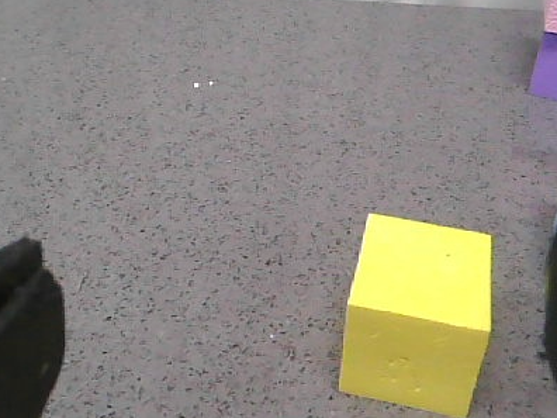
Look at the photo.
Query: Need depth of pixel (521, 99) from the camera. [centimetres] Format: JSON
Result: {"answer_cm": 53.5}
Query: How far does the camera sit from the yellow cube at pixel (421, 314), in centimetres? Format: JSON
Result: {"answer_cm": 29.0}
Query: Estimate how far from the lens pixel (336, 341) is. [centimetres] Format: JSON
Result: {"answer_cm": 35.9}
